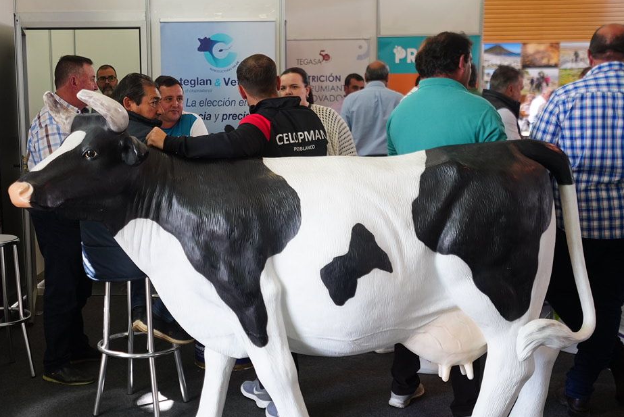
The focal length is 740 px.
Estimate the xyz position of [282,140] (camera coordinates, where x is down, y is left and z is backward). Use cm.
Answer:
(-28, 13, -309)

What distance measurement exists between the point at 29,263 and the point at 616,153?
379cm

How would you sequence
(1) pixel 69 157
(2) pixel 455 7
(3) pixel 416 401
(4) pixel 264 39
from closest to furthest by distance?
(1) pixel 69 157
(3) pixel 416 401
(4) pixel 264 39
(2) pixel 455 7

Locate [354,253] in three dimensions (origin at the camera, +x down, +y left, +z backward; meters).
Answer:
(0.14, -0.14, -2.42)

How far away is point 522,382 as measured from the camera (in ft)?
8.77

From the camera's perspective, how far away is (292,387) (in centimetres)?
255

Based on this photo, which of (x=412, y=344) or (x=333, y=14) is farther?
(x=333, y=14)

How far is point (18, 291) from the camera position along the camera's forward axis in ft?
12.4

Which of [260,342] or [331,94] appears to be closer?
[260,342]

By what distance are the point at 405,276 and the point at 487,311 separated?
1.09 feet

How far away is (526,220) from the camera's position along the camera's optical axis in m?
2.55

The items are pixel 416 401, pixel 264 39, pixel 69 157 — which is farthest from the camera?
pixel 264 39

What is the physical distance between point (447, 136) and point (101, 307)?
318 cm

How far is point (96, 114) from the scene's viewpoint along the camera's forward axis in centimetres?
239

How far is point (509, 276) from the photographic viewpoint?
8.41ft

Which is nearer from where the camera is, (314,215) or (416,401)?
(314,215)

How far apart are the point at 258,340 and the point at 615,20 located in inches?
450

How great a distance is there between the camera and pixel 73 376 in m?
3.71

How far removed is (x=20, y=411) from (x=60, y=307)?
587 millimetres

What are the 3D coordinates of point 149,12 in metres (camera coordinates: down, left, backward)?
(-1.45, 1.21, -5.39)

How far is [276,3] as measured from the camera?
5430mm

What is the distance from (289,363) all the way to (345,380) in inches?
56.0

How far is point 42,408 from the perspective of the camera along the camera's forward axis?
11.1 ft
